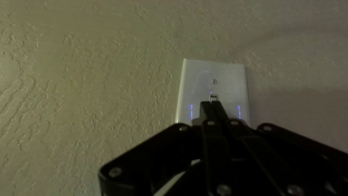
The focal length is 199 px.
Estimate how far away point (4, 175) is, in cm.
18.7
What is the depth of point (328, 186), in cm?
9.0
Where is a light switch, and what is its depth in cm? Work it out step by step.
Position in the image: (228, 79)
Edge pixels: (179, 90), (248, 97)
Size in the image = √((248 − 179)² + (97 − 90)²) = 69 px
Actual size ≈ 8.1 cm
Depth = focal length × actual size ÷ size in the image = 199 × 8.1 ÷ 69 = 23.4 cm
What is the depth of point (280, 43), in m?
0.278
